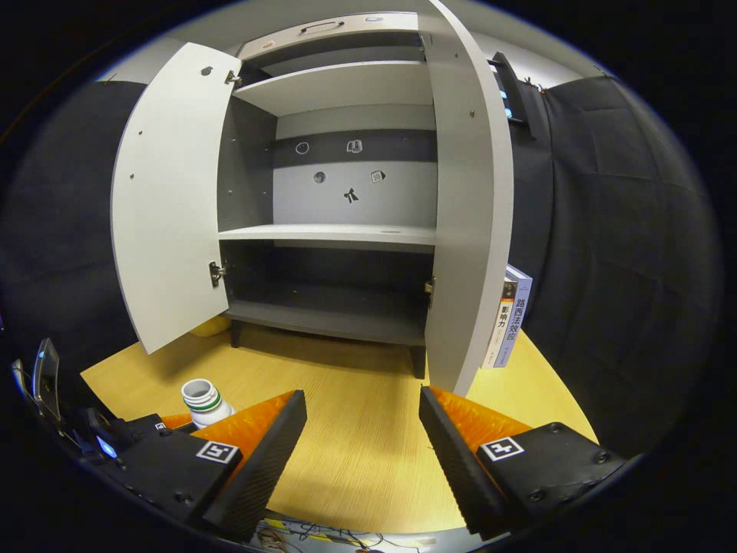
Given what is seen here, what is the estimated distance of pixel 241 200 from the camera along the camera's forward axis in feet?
1.785

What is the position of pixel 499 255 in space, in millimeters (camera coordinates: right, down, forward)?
(100, -19, 167)

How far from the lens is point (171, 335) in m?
0.355

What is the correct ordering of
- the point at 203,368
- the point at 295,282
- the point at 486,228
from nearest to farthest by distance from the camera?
the point at 486,228 → the point at 203,368 → the point at 295,282

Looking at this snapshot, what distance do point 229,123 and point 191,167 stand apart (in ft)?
0.616

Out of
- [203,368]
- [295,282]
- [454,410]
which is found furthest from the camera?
[295,282]

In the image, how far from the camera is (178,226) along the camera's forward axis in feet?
1.176

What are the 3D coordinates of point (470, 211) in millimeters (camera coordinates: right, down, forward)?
(98, -71, 213)

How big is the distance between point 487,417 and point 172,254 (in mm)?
522

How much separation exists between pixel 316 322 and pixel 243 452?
46.9cm

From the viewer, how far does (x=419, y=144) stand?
56.8 cm

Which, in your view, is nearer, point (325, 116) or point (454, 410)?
point (454, 410)

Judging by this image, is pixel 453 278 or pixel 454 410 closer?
pixel 454 410

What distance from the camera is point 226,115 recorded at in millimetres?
388

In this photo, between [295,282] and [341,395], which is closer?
[341,395]

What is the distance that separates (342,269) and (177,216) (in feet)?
1.622

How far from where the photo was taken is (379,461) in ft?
0.967

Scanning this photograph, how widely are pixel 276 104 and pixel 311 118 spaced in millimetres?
124

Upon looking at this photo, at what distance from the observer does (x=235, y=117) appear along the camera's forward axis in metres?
0.421

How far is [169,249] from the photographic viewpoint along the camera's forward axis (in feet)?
1.130

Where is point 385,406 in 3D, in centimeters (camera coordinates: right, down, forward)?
(3.6, 29.8, 43.1)

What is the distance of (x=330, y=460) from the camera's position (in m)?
0.296

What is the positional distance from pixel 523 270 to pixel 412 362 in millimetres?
733
